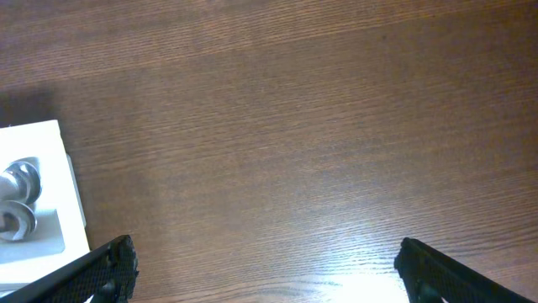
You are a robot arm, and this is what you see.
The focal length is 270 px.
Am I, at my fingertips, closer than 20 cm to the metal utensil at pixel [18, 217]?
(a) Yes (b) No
(b)
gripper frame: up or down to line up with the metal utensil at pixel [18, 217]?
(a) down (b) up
(a)
